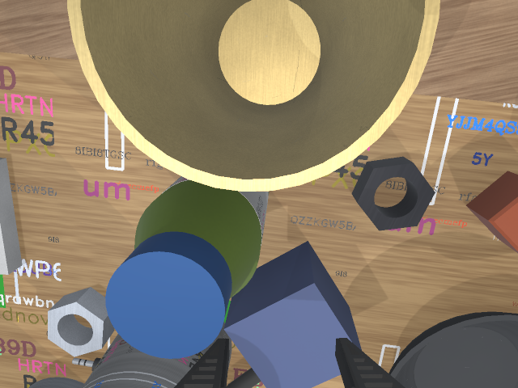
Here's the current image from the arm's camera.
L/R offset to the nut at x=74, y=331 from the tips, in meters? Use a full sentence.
Measured sideways from the fingers, the position of the nut at x=74, y=331 is 0.119 meters to the left.
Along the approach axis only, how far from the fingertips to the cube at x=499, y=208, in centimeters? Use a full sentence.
The remaining forward travel before the fingers are even with the cube at x=499, y=208 is 4.7 centimeters.
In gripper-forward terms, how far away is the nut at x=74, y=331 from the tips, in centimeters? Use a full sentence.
Ignoring sideways offset, the nut at x=74, y=331 is ahead of the fingertips along the approach axis by 8.0 centimeters.
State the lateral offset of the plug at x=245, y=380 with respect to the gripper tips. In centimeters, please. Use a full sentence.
For the fingers to line up with the plug at x=245, y=380, the hand should shift 1.6 centimeters to the left.
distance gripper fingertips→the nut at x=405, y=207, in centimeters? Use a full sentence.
Measured from the fingertips, the nut at x=405, y=207 is 9.7 centimeters away.
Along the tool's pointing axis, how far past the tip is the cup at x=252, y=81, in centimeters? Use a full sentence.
Looking down the gripper's axis, the fingertips are behind the cup at x=252, y=81 by 7.4 centimeters.
